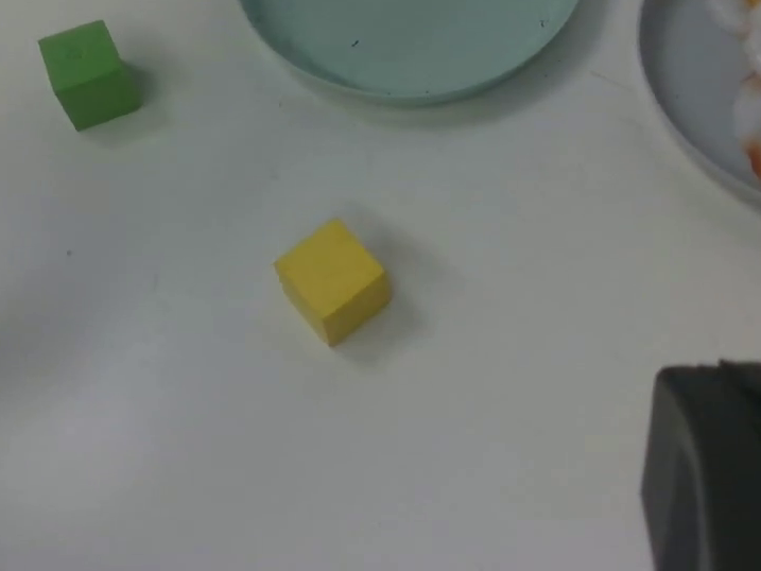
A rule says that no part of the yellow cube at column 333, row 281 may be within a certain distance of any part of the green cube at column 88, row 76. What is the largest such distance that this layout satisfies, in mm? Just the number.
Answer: 133
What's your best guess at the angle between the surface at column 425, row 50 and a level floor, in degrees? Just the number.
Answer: 1
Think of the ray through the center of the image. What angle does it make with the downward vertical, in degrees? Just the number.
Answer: 24
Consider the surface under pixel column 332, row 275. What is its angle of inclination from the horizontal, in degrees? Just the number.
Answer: 0
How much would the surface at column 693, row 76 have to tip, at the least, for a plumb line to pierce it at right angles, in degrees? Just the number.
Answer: 2
